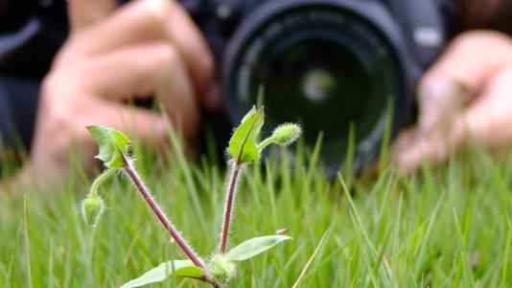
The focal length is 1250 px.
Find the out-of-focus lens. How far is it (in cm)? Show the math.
Location: (321, 78)
Edges: (244, 45), (396, 108)
Apparent span = sqrt((396 - 244)^2 + (108 - 45)^2) = 165 px
Physical span: about 6.2 cm
Depth = focal length * physical span / apparent span = 1250 * 6.2 / 165 = 47.0 cm
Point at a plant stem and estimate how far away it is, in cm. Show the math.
Location: (161, 214)
Edges: (123, 156), (205, 272)
Apparent span = sqrt((205 - 123)^2 + (272 - 156)^2) = 142 px
Physical span: about 2.7 cm
Depth = focal length * physical span / apparent span = 1250 * 2.7 / 142 = 23.8 cm
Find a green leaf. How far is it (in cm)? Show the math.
Location: (254, 247)
Edges: (226, 257), (289, 236)
Apparent span = sqrt((289 - 226)^2 + (257 - 236)^2) = 66 px
Physical span: about 1.3 cm
Depth = focal length * physical span / apparent span = 1250 * 1.3 / 66 = 24.6 cm
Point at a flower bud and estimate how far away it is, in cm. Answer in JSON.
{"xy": [92, 208], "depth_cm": 23.1}
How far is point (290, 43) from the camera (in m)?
0.474
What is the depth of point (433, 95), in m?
0.484
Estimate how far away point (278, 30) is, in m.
0.468
